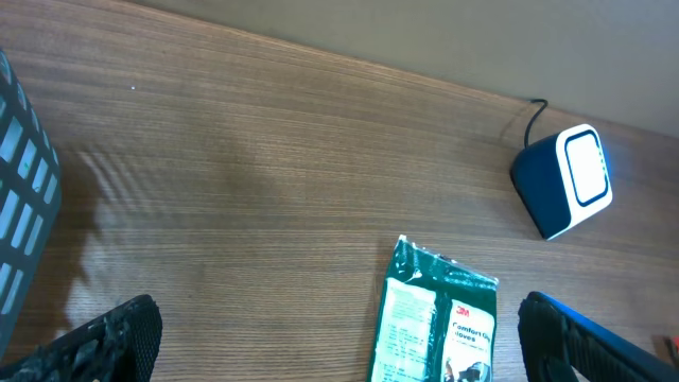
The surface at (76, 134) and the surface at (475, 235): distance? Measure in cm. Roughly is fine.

About 43 cm, straight-line.

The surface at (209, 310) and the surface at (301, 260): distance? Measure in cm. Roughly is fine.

About 9 cm, straight-line.

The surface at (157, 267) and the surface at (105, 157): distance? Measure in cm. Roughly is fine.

About 11 cm, straight-line.

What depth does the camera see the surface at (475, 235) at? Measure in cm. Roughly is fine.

41 cm or so.

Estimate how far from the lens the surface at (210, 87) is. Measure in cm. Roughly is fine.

Approximately 37 cm.

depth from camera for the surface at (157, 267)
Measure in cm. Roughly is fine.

Its depth is about 29 cm.

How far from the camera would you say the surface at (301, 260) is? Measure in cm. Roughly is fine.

Approximately 33 cm.

